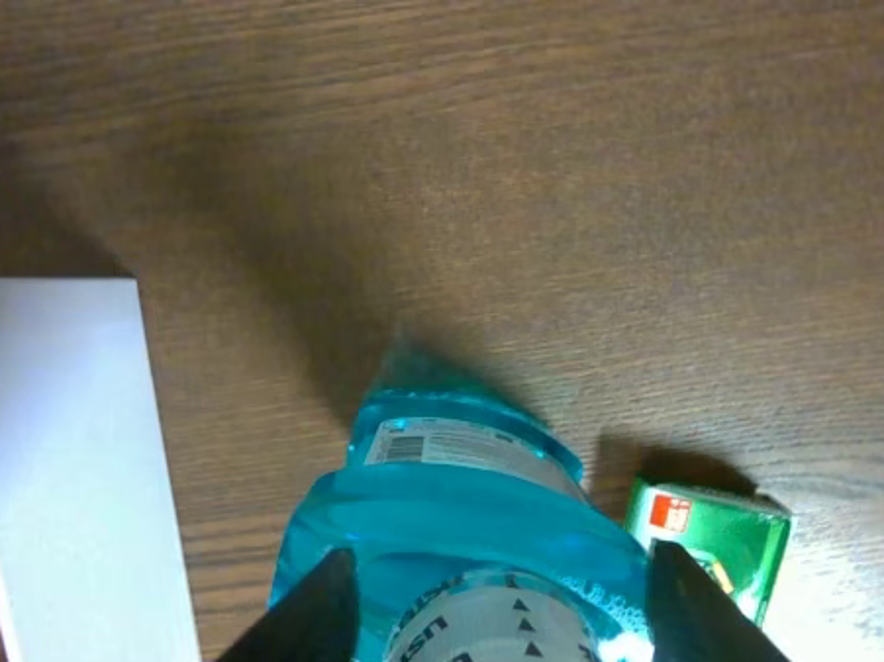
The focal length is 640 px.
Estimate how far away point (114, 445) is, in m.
0.20
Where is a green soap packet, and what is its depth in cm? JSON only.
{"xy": [730, 529], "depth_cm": 21.8}
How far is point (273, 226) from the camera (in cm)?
22.5
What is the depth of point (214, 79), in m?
0.22
